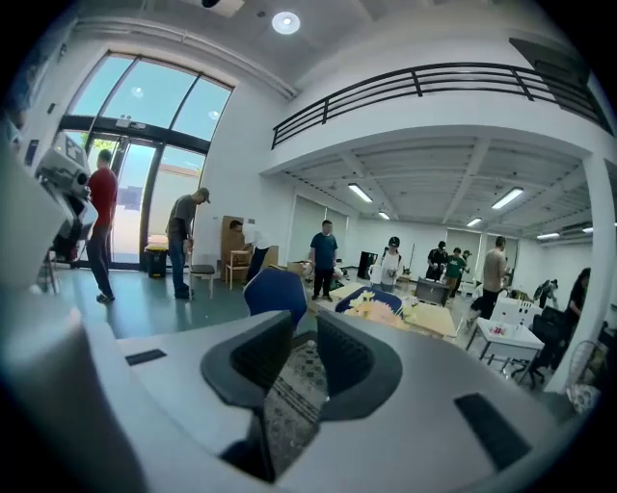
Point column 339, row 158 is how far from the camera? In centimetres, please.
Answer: Close to 251.0 centimetres.
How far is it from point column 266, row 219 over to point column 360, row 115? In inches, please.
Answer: My estimate is 110.5 inches.
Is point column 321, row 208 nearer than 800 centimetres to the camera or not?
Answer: yep
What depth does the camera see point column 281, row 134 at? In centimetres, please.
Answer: It's roughly 289.5 centimetres from the lens.
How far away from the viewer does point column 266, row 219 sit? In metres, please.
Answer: Approximately 3.446 metres.
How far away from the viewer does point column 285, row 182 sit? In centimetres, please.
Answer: It's roughly 367.3 centimetres from the lens.
